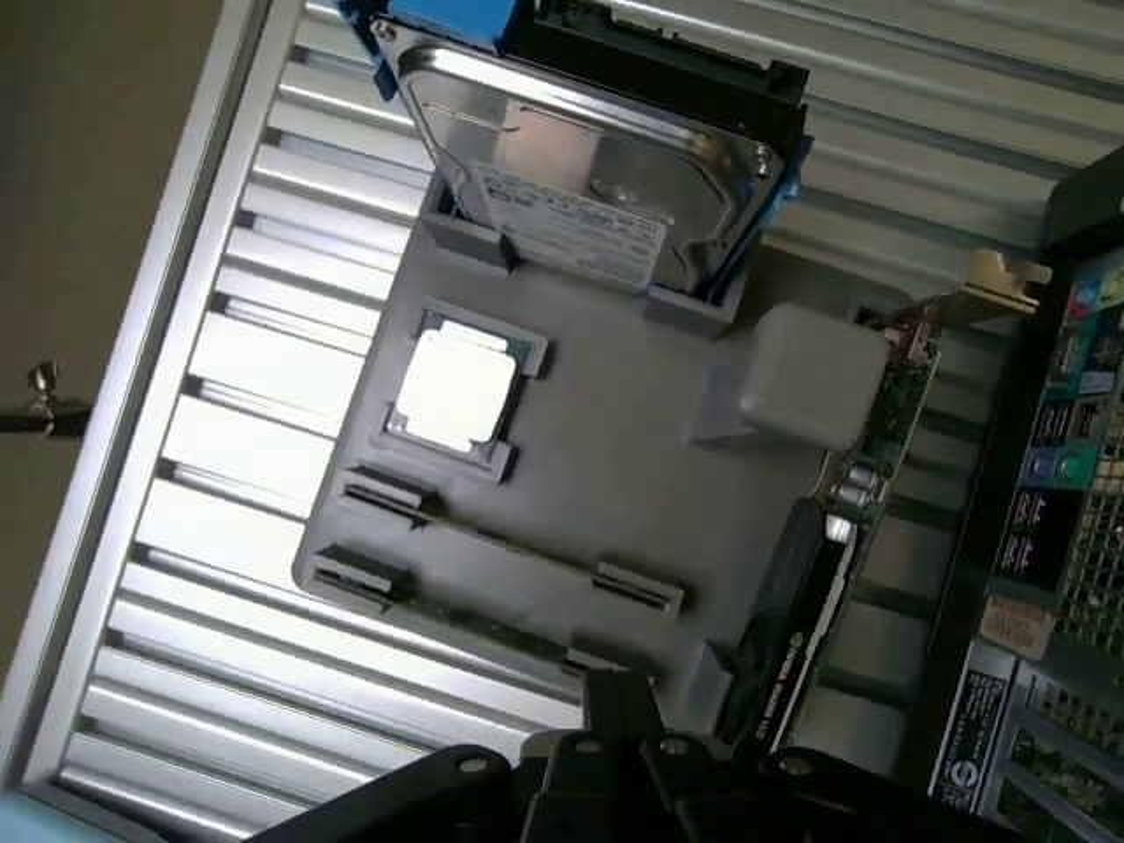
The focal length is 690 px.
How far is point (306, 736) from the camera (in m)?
0.303
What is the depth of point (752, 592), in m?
0.291
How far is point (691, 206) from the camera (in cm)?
18.2
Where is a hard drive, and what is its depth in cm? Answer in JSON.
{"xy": [629, 157], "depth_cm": 16.8}
